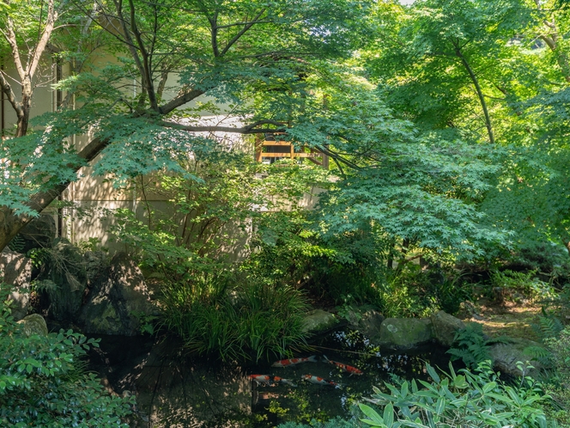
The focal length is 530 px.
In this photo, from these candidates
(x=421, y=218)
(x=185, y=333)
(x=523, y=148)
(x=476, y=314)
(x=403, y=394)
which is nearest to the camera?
(x=403, y=394)

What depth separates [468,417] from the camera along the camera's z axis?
3.01m

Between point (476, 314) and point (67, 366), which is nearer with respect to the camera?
point (67, 366)

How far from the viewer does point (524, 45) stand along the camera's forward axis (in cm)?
819

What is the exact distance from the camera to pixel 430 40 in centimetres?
651

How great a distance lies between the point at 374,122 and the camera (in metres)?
5.17

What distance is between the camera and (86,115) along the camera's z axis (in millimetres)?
4814

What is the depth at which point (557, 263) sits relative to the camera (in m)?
9.26

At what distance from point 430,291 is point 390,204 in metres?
4.90

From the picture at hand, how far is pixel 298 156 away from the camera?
32.1ft

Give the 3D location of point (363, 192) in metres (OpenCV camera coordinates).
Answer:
(0.70, -0.19, 4.75)

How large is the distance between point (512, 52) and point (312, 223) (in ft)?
14.4

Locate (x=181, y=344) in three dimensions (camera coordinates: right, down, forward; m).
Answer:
(-1.45, 1.83, 7.42)

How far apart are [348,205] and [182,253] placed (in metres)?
3.18

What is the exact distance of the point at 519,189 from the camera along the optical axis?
258 inches

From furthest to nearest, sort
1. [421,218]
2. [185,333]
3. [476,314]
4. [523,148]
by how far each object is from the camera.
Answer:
[476,314]
[185,333]
[523,148]
[421,218]

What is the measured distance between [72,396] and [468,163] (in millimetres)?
4088

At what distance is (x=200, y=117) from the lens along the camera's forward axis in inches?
288

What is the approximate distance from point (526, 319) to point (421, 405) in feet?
20.8

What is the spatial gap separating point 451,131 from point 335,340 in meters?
3.39

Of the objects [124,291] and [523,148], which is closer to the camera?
[523,148]

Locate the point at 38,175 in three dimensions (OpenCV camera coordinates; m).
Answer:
(-2.09, -0.32, 4.43)
